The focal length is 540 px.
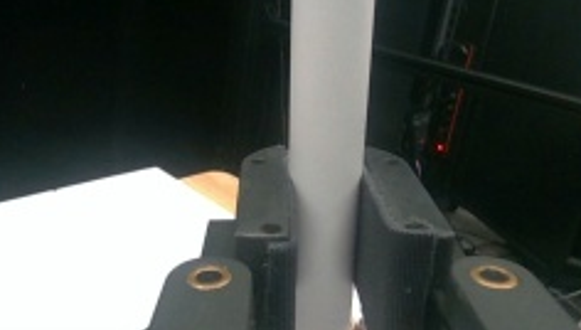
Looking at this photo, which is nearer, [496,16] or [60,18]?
[60,18]

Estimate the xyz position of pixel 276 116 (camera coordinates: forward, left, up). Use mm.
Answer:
(1585, 42, 143)

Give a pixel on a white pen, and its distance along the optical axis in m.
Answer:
(333, 144), 0.090 m

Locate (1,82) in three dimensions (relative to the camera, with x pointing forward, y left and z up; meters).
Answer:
(1.101, 0.615, 0.175)

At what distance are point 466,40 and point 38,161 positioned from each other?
60.59 inches

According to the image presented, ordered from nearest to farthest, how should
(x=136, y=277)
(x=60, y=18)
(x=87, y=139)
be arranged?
(x=136, y=277) → (x=60, y=18) → (x=87, y=139)

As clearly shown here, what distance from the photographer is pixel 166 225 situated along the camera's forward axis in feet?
1.654

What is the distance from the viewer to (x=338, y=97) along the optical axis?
8.7cm

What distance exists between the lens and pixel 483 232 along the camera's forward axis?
2.111 m

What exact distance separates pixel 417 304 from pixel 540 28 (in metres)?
1.982

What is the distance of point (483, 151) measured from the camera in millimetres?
1998

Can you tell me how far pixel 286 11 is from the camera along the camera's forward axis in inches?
58.13

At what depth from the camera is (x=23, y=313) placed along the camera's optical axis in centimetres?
36.1

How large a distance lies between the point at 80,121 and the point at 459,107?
1.390 metres

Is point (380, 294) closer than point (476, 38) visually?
Yes

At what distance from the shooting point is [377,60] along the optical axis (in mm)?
1249

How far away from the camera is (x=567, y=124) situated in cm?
165.2

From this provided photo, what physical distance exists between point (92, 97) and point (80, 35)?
0.150m
